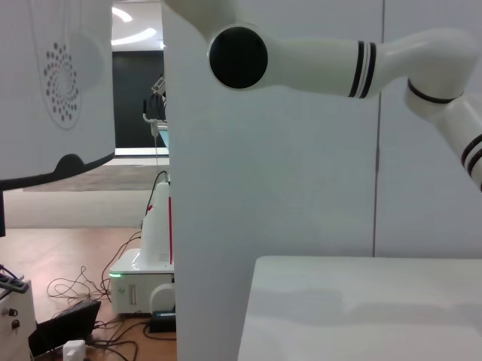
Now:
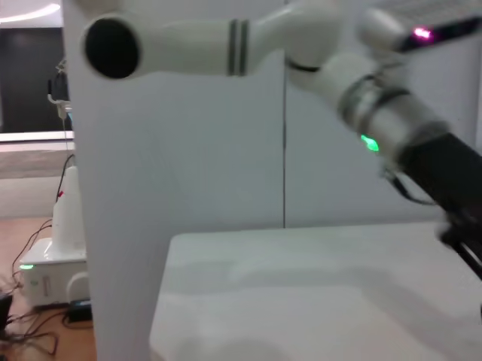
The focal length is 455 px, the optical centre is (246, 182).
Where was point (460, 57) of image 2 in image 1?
out of view
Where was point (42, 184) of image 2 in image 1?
[133, 197]
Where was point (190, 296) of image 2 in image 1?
[277, 323]
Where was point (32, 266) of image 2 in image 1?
[120, 275]
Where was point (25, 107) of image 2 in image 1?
[122, 125]
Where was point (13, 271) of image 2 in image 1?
[103, 279]
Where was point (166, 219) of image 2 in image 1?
[253, 239]
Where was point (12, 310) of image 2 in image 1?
[99, 316]
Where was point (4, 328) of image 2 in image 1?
[91, 332]
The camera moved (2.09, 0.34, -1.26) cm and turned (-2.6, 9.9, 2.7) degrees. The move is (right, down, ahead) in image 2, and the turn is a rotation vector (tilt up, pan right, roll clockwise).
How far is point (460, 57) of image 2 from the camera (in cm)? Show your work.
Match in image 1: out of view, so can't triangulate
Depth ≈ 85.0 cm
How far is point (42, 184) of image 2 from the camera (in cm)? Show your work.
Match in image 1: (133, 197)
Lens distortion: small
Corrected for the turn = (133, 197) rotated by (2.6, -9.9, -2.7) degrees = (45, 184)
Parallax in x = 45 - 42 = 3 px, too small to triangulate
Depth ≈ 435.9 cm
